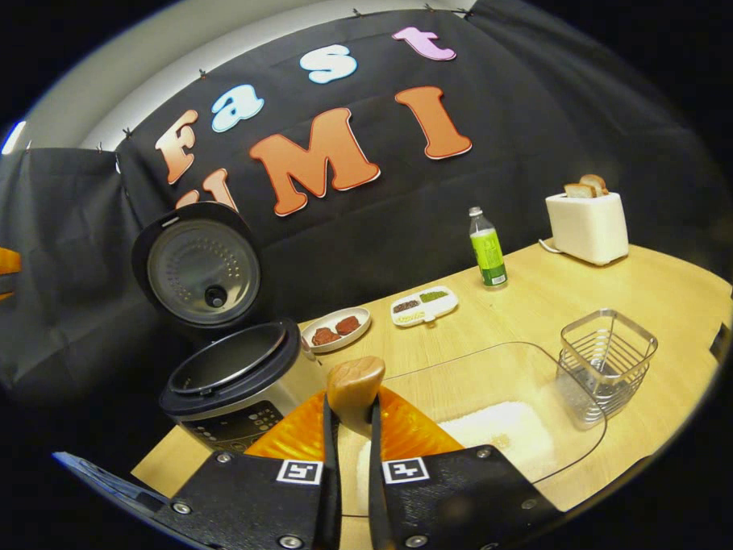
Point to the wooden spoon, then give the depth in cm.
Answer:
(355, 388), 10.9 cm

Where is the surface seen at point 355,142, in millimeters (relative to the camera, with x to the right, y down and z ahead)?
(-29, -473, 709)

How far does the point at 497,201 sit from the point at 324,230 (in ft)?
1.906

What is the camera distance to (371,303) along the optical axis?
82.1 cm

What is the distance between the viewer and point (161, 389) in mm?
622

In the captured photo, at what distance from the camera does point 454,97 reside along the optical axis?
0.630 metres

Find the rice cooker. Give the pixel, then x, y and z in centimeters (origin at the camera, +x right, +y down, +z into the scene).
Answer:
(235, 376), at (-14.4, 12.8, 23.7)

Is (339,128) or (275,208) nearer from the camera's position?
(339,128)

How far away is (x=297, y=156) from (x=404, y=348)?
717mm

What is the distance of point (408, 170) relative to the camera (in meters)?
0.729

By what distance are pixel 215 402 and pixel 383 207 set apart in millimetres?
718

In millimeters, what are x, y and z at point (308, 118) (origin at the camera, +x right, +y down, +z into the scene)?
(-183, -591, 692)

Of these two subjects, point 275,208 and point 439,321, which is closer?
point 439,321

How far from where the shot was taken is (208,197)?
0.793 metres

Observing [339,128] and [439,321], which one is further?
[339,128]

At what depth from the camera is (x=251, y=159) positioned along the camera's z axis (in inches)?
29.21

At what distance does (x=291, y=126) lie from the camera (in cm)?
70.2

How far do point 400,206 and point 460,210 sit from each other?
195 millimetres

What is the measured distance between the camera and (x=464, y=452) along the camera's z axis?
6.5 centimetres
